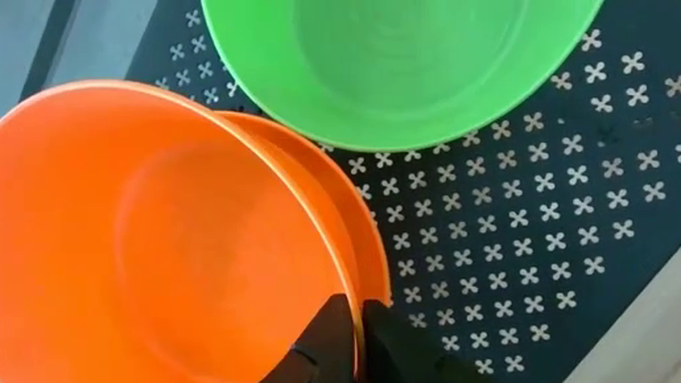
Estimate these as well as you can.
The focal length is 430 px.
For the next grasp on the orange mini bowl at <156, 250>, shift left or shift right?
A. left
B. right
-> A. left
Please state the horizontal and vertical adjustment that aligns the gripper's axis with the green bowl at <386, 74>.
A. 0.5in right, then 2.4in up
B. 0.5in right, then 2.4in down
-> A. 0.5in right, then 2.4in up
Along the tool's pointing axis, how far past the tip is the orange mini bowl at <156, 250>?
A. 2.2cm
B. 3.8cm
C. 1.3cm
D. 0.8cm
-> B. 3.8cm
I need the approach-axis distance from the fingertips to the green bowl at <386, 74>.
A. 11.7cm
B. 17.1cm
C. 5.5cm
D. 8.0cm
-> D. 8.0cm
